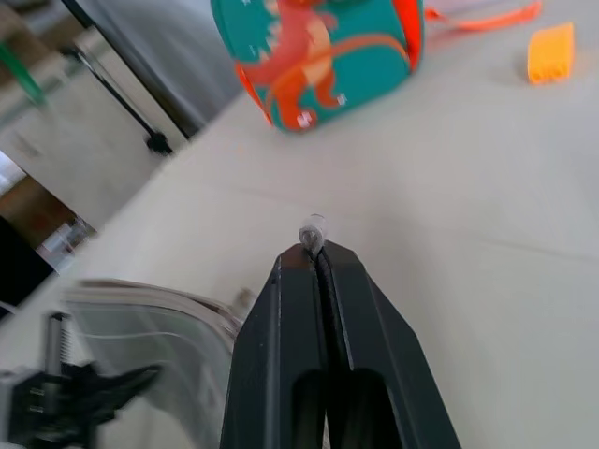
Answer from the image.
What depth would a depth sensor at the camera report for the spot at (x=78, y=432)? Report lengths in centimetres. 23.1
How far away does the spot at (x=268, y=107) sit from the point where this was shot? Report lengths in centimetres. 53.0
Distance of the spot at (x=310, y=243) from camera < 7 cm? no
Depth reading at the spot at (x=14, y=137)? Report lengths in centimetres. 108.6
Depth estimate for the spot at (x=492, y=246), please. Report lengths in centimetres. 25.7
distance camera the spot at (x=102, y=422)
Report lengths in centimetres. 24.6
How far off is the spot at (x=263, y=49) from whoever took this picture? Report lengths in centimetres. 49.8
